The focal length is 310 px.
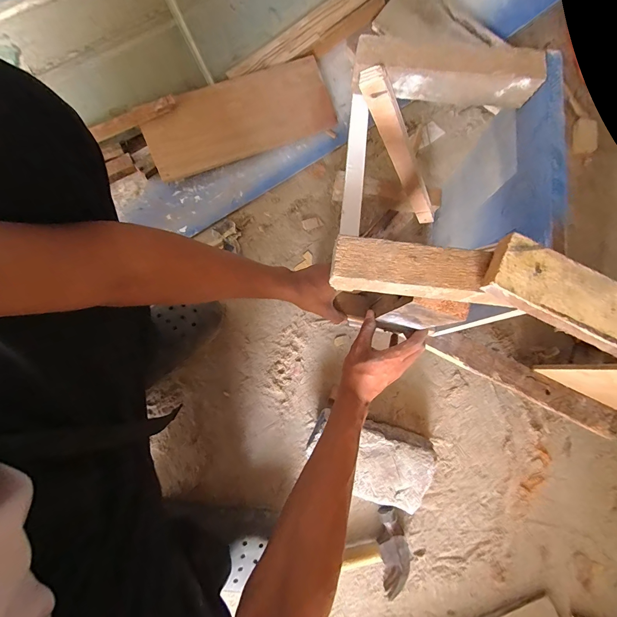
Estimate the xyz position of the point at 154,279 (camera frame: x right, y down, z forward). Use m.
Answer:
(-0.142, -0.027, 0.288)

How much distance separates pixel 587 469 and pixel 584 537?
11.9 cm

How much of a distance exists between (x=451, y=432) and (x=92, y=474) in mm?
567

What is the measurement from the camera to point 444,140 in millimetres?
692

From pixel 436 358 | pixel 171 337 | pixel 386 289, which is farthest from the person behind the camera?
pixel 436 358

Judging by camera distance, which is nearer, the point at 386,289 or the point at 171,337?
the point at 386,289

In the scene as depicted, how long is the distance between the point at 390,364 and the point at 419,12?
787 mm

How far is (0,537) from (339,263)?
1.021ft

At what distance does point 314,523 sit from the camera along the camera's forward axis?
0.315m

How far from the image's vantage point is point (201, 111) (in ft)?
2.040

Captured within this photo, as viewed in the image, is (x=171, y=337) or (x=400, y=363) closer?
(x=400, y=363)

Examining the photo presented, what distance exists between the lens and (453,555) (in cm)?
55.3

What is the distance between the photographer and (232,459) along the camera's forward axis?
1.886ft

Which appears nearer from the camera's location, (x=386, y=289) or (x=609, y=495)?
(x=386, y=289)

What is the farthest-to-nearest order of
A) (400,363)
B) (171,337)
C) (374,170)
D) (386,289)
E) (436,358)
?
(374,170) > (436,358) > (171,337) > (400,363) > (386,289)

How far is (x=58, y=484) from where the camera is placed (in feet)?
0.972

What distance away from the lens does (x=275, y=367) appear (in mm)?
597

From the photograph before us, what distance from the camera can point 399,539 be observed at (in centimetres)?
53.2

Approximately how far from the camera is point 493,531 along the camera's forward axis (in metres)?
0.562

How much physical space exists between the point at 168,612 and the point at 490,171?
24.24 inches

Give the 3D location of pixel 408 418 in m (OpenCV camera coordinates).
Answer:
(0.189, 0.207, 0.589)

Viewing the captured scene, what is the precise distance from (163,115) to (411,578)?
96.6cm

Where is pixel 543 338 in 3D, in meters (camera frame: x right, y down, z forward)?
(0.470, 0.061, 0.624)
